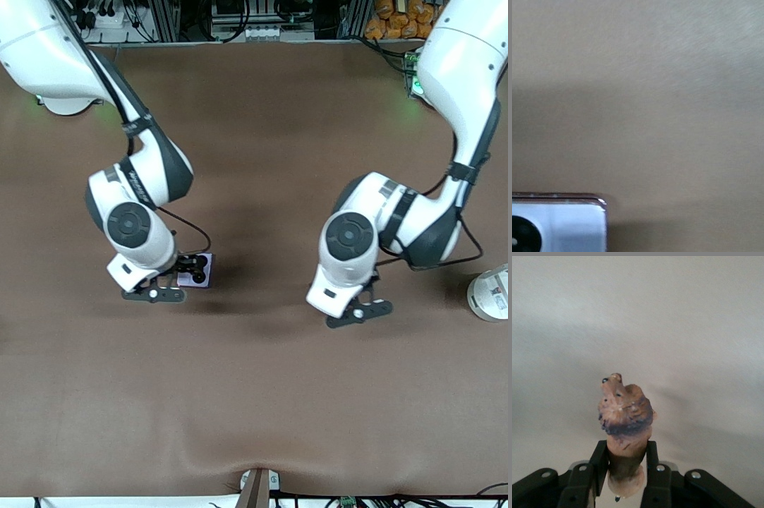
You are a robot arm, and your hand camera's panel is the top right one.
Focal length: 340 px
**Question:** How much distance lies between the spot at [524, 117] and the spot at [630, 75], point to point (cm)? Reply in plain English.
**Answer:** It comes to 6.2 centimeters.

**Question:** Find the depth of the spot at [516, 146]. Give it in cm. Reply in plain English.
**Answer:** 18.2 centimeters from the camera.

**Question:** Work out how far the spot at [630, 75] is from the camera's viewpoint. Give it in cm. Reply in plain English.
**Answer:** The depth is 18.1 centimeters.

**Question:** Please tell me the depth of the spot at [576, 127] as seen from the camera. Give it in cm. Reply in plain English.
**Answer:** I'd say 18.4 centimeters.

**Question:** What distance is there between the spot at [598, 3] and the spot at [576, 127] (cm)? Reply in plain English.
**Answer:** Roughly 6.5 centimeters.

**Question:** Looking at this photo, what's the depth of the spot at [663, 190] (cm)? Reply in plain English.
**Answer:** About 19.4 centimeters.

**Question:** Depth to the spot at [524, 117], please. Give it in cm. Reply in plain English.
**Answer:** The depth is 18.0 centimeters.

